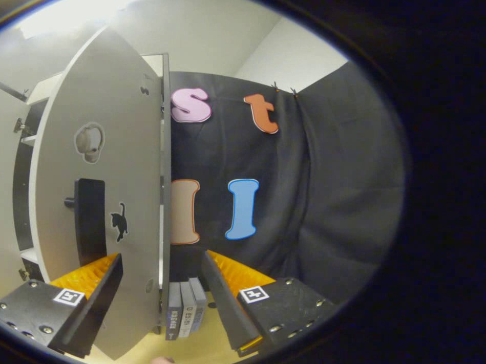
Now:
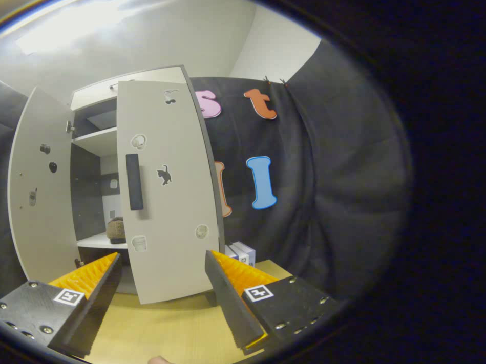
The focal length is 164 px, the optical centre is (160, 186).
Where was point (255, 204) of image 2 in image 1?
[229, 234]
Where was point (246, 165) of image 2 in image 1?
[227, 188]
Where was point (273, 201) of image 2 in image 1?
[251, 232]
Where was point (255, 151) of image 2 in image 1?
[243, 170]
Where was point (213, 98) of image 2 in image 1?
[204, 98]
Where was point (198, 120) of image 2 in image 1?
[162, 130]
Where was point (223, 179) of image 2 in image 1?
[195, 202]
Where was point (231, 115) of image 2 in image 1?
[222, 123]
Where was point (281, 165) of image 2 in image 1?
[270, 191]
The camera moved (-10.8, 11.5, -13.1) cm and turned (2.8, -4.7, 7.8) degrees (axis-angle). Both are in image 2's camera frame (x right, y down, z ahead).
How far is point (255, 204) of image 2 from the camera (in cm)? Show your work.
Same point in image 1: (229, 234)
Lens distortion: too large to triangulate
Depth by eye ≈ 74.7 cm
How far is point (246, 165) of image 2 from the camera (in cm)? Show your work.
Same point in image 1: (227, 188)
Lens distortion: too large to triangulate
Depth by eye ≈ 76.2 cm
